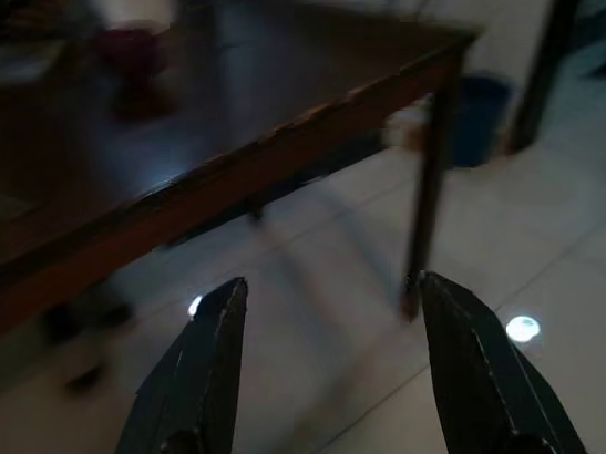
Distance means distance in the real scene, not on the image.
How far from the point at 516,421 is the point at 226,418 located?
0.049m

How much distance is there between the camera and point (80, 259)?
350mm

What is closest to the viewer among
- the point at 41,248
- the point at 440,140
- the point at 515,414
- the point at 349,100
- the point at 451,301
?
the point at 515,414

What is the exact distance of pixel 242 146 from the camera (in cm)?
41.7

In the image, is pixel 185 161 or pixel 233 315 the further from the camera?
pixel 185 161

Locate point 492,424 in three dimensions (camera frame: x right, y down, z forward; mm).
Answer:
(30, 31, 71)

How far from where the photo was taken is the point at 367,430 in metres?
0.840

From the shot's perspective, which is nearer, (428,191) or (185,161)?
(185,161)

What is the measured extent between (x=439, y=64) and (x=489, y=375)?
59.3 centimetres

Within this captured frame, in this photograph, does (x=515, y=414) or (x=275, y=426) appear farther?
(x=275, y=426)

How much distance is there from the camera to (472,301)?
8.9 cm

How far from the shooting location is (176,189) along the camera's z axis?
384mm

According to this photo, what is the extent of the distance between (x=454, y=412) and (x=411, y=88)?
0.541 meters

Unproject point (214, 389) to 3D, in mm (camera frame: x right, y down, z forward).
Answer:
(-15, 28, 76)

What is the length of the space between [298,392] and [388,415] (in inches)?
7.13

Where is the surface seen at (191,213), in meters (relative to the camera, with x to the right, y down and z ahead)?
(-0.101, -0.012, 0.409)

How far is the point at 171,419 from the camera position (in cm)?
6.8

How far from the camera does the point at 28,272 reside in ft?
1.064

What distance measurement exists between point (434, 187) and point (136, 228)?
0.567 m

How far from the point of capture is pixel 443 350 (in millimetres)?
93

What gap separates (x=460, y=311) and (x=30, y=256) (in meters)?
0.323

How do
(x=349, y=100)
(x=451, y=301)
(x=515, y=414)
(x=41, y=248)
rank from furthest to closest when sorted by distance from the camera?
(x=349, y=100), (x=41, y=248), (x=451, y=301), (x=515, y=414)

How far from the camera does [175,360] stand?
7.9 cm
